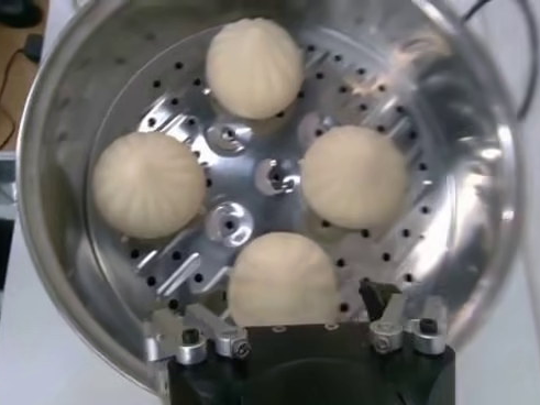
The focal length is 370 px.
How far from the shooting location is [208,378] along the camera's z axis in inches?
5.14

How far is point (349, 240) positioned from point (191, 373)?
15.4cm

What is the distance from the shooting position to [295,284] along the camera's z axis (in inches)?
9.49

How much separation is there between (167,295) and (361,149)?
0.533 ft

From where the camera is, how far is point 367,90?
0.909ft

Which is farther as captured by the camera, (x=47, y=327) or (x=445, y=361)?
(x=47, y=327)

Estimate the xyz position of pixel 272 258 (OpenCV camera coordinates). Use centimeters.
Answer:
(0.2, 3.7, 24.5)

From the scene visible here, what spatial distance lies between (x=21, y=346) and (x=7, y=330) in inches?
0.88

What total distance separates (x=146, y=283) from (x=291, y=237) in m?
0.104

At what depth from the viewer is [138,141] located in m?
0.231

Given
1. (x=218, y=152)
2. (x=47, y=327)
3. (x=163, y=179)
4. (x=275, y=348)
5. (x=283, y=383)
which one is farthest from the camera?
(x=47, y=327)

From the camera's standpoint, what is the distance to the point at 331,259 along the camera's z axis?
0.836ft

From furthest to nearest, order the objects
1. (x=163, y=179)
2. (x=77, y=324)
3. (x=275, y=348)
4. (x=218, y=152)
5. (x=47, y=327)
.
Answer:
(x=47, y=327) > (x=218, y=152) > (x=163, y=179) > (x=77, y=324) > (x=275, y=348)

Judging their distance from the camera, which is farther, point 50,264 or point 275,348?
point 50,264

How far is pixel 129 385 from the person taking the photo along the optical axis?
368 mm

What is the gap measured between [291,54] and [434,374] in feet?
0.720

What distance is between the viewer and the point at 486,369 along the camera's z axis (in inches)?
15.69

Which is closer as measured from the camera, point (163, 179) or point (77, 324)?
point (77, 324)

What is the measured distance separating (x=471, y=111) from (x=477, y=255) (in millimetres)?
89

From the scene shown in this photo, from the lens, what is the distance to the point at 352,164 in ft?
0.764

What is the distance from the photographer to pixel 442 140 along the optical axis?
0.820ft

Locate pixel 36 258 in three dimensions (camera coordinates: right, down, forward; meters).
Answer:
(-0.118, 0.028, 0.185)

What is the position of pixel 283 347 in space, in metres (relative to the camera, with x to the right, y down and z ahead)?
(0.005, 0.059, 0.147)
